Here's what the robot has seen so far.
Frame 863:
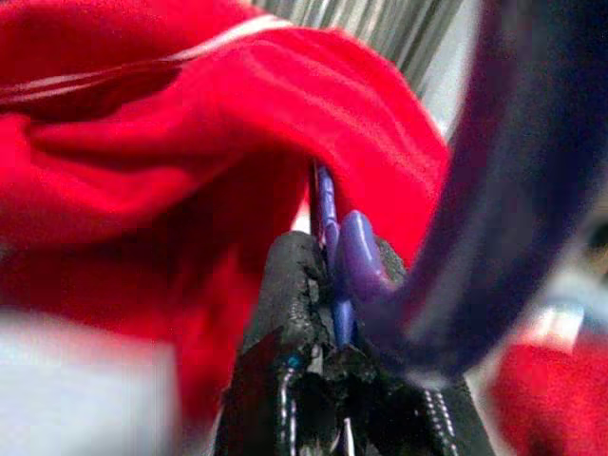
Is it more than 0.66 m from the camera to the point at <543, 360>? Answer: No.
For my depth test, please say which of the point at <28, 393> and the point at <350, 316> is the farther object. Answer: The point at <28, 393>.
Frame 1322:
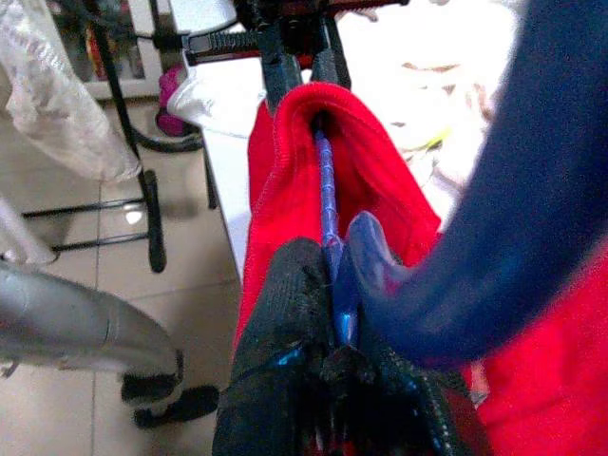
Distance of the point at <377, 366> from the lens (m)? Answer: 0.062 m.
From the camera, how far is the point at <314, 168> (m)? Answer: 0.130 m.
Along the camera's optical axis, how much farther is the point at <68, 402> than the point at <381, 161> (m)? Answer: 0.703 m.
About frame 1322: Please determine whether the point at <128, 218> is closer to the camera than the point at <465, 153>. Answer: No.
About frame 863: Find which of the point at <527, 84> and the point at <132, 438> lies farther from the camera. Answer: The point at <132, 438>.
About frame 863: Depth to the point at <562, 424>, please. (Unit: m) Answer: 0.247 m.
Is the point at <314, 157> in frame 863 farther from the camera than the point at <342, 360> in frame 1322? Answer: Yes.
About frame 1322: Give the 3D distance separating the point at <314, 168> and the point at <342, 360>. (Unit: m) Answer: 0.079 m.
